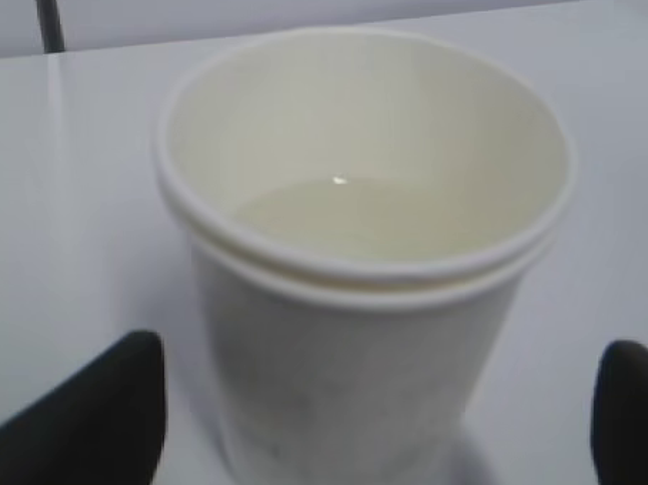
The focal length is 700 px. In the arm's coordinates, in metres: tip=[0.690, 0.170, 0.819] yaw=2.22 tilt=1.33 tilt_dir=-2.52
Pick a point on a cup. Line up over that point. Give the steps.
Cup: at (366, 184)
Spot straight below the gripper: (375, 422)
Gap right in the picture ≈ -0.005 m
Gap up in the picture ≈ 0.048 m
Picture right, in the arm's axes = (cos(yaw), sin(yaw)) = (cos(2.22), sin(2.22)) = (-0.605, 0.797)
Picture up, in the arm's axes = (-sin(yaw), cos(yaw)) = (-0.797, -0.605)
Move = gap right * picture right + gap up * picture up = -0.005 * (-0.605, 0.797) + 0.048 * (-0.797, -0.605) = (-0.035, -0.033) m
Target = tip + move = (0.690, 0.170) + (-0.035, -0.033) = (0.655, 0.137) m
Length of the move = sqrt((-0.035)^2 + (-0.033)^2) = 0.048 m
Lined up already (within 0.02 m)? 0.048 >= 0.02, so no
